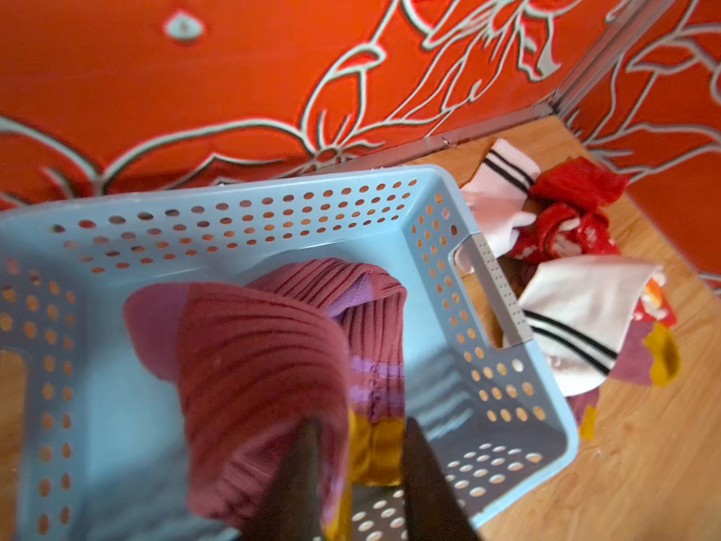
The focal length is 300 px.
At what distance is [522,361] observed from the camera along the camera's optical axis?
0.687ft

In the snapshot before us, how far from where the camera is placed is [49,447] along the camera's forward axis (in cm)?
16.1

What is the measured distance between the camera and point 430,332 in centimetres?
27.9

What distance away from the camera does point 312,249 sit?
282 mm

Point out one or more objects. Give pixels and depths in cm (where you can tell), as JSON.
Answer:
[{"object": "purple sock", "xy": [256, 356]}, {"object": "blue basket", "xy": [200, 196], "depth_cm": 18.8}]

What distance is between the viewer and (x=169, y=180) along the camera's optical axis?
0.255 m

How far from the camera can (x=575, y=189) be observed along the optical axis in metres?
0.352

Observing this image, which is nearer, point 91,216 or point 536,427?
point 91,216

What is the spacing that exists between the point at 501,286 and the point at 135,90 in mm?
272

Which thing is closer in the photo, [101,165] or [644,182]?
[101,165]

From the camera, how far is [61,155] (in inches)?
7.69

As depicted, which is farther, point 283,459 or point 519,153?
point 519,153

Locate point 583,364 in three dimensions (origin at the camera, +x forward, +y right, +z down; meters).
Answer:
(0.250, 0.181, 0.071)

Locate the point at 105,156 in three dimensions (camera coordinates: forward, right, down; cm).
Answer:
(21.1, -18.2, -7.6)

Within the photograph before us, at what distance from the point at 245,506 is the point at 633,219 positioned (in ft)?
1.833

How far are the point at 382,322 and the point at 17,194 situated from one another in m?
0.269

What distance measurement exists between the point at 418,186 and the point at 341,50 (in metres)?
0.121

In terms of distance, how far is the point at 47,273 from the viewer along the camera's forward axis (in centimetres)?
18.3
